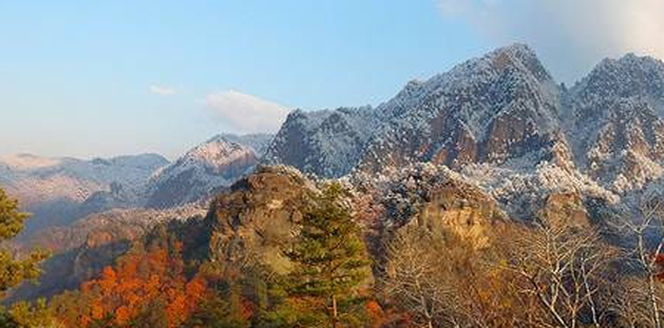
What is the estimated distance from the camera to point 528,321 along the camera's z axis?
18710 mm

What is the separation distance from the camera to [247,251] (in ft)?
258

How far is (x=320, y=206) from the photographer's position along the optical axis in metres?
23.8

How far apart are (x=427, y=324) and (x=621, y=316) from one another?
27.4 feet

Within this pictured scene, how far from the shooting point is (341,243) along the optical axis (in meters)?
23.1

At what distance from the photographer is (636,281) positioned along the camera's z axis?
80.3ft

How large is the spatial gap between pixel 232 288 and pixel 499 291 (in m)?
27.6

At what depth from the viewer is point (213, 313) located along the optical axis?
29458 millimetres

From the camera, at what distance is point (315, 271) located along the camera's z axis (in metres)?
23.4

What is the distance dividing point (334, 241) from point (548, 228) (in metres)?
8.26

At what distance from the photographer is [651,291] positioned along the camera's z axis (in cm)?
1529

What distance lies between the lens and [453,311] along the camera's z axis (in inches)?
722

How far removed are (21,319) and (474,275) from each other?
801 inches

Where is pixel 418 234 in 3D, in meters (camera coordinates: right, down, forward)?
(9.47, 7.47, 72.41)

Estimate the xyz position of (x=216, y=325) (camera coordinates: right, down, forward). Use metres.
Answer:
(-4.45, 6.47, 28.55)

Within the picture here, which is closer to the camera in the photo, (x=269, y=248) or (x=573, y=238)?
(x=573, y=238)

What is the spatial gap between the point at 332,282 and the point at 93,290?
61.7 metres

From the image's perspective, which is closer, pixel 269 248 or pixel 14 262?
pixel 14 262

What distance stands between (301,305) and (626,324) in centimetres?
1196

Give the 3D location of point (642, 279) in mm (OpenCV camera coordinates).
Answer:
(11685, 4372, 24539)
